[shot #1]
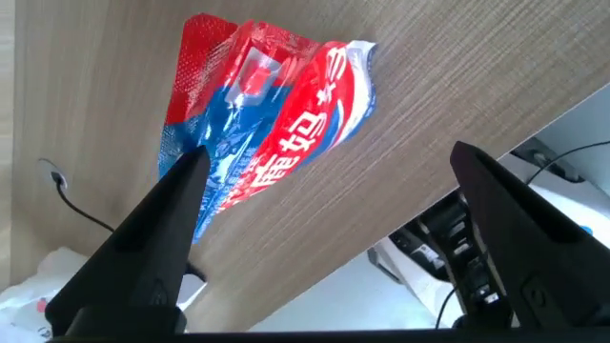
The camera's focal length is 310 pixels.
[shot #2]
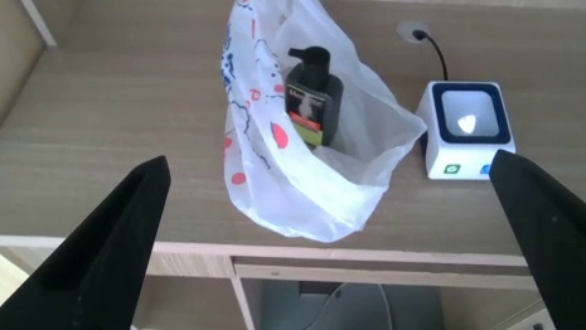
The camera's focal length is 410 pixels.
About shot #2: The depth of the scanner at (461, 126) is 19.4 inches.
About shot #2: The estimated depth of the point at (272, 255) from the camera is 18.3 inches.
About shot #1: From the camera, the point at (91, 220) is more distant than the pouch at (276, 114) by 12.6 inches.
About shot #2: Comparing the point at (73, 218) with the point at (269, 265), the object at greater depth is the point at (269, 265).
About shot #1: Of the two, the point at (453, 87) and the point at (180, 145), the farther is the point at (453, 87).
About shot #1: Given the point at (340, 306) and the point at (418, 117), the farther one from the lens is the point at (340, 306).
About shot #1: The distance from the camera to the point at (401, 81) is 9.5 inches.
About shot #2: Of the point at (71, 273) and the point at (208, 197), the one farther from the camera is the point at (208, 197).
